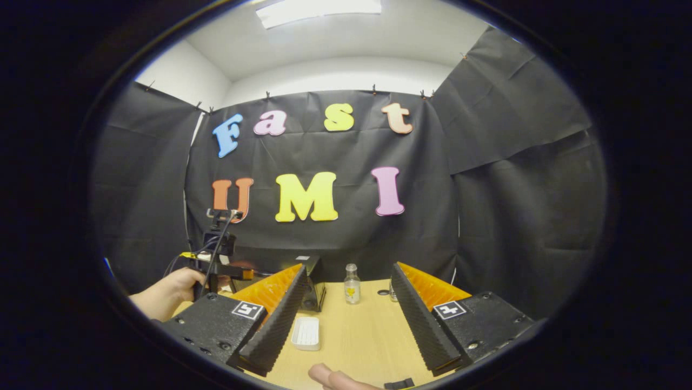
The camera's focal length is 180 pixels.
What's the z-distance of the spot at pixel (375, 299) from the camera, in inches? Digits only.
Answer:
23.4
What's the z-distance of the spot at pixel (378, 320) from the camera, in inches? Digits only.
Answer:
17.1
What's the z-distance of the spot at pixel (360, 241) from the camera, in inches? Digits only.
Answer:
36.2
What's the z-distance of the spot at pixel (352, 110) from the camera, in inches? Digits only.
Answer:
41.9
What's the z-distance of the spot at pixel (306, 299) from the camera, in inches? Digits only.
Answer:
18.9
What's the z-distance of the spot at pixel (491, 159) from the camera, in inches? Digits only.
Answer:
22.8
